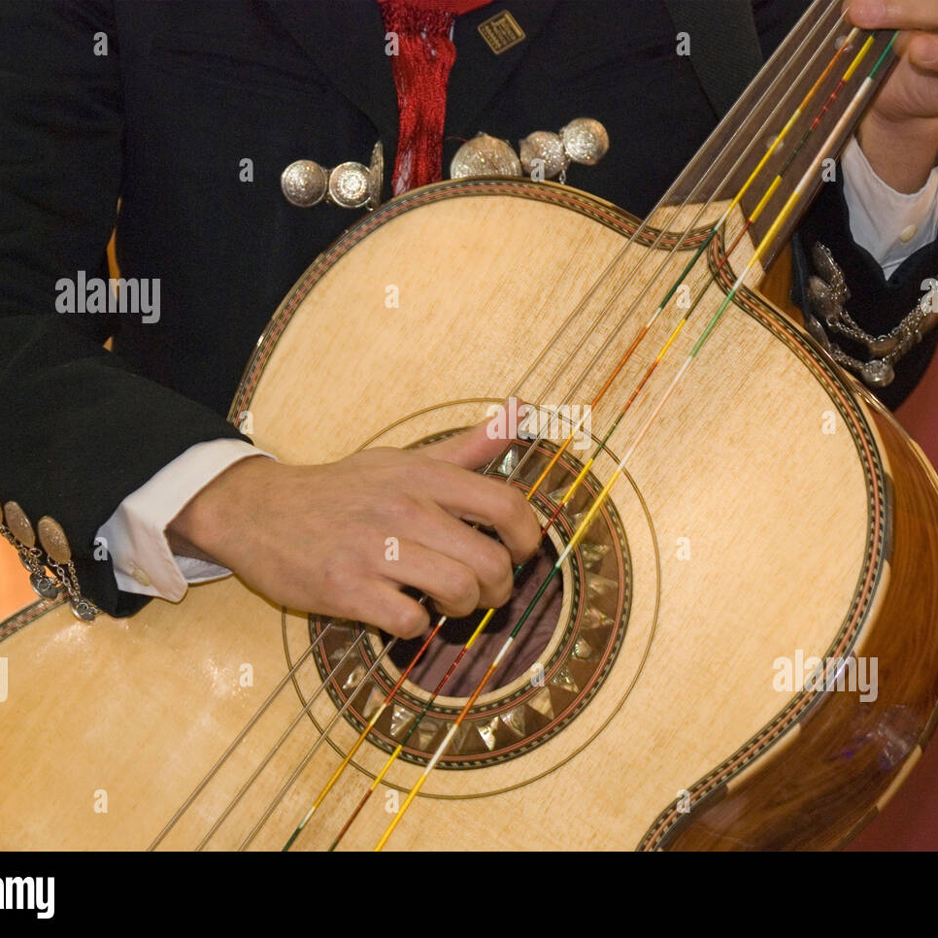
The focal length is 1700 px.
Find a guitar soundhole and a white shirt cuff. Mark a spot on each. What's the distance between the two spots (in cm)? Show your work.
Guitar soundhole: at (530, 661), depth: about 93.5 cm
White shirt cuff: at (159, 512), depth: about 92.5 cm
Offset in the image plane: about 21.8 cm
Depth offset = 93.5 - 92.5 = 1.0 cm
Distance = sqrt(offset in the image plane^2 + depth offset^2) = sqrt(21.8^2 + 1.0^2) = 21.8 cm
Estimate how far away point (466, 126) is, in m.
1.084
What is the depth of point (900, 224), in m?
1.067
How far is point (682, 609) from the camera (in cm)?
87.2
